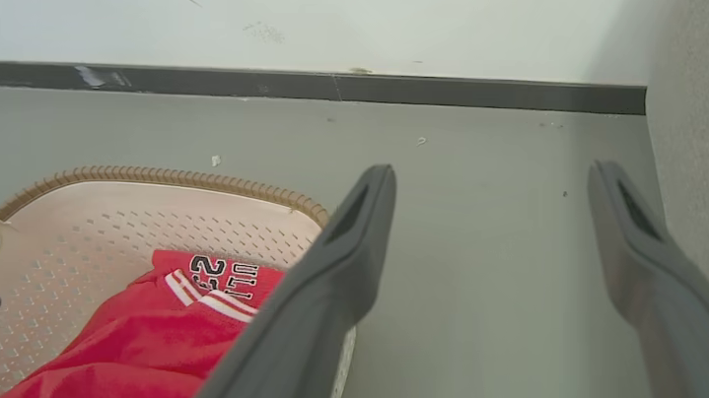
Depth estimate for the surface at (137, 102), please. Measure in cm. Around 71.8 cm.
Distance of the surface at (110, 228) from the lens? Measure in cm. The camera is 47.8 cm from the surface at (110, 228).
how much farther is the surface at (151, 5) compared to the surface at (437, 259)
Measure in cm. About 10.6 cm further away.
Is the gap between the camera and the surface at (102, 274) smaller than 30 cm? no
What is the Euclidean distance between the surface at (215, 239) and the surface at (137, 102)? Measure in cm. About 34.1 cm apart.
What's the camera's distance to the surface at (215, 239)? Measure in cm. That's 46.9 cm.
